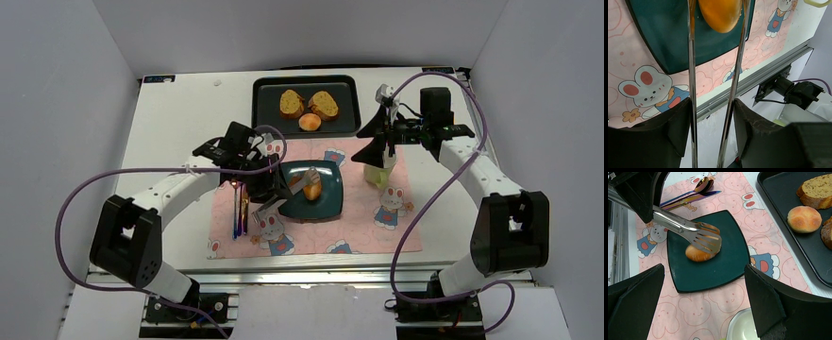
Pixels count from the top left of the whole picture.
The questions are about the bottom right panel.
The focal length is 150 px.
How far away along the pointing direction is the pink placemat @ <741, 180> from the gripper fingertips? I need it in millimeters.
352 millimeters
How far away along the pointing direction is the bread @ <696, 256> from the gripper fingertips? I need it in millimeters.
110 millimeters
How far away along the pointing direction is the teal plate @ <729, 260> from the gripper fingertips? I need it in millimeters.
110 millimeters
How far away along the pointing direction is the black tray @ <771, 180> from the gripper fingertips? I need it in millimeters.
331 millimeters
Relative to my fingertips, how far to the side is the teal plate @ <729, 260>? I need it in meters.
right 0.047 meters
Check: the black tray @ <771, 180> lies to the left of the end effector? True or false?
false
